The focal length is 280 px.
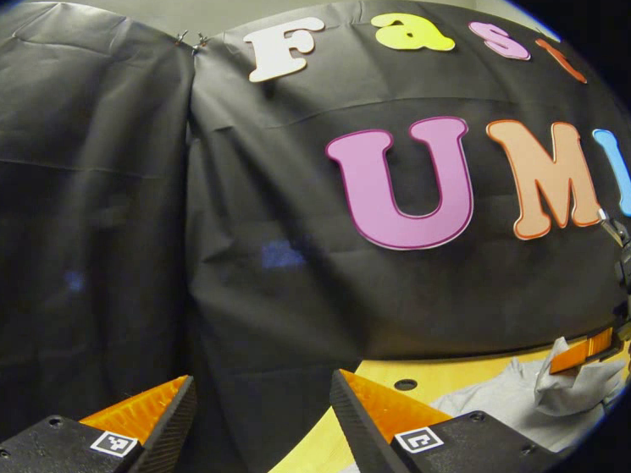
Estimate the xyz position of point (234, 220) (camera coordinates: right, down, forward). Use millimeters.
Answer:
(-195, -46, 632)

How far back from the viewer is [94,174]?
0.368m

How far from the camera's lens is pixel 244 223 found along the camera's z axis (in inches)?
24.89

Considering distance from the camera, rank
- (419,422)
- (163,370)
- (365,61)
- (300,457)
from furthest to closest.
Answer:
(365,61) > (163,370) > (300,457) > (419,422)

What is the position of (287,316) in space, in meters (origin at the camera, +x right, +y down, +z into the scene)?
(-0.064, 0.224, 0.635)

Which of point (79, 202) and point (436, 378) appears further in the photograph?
point (436, 378)

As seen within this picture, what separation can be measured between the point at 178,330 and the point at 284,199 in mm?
435

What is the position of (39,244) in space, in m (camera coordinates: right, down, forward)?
(-0.419, 0.001, 0.255)

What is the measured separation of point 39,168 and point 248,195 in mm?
470

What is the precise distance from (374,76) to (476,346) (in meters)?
0.799

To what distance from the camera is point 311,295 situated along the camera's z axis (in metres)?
0.642

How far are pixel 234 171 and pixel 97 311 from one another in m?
0.475

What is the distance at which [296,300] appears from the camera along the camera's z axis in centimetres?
64.0

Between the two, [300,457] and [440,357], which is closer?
[300,457]

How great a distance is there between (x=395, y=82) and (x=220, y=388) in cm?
102.4

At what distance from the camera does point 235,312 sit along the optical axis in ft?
2.020

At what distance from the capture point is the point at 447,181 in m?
0.538

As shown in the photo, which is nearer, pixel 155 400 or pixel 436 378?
pixel 155 400

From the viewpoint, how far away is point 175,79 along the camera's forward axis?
59.3 centimetres

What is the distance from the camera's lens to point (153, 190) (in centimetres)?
50.9

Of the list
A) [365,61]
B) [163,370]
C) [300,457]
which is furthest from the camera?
[365,61]

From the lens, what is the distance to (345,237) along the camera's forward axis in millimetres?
622

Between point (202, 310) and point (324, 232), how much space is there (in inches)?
14.64
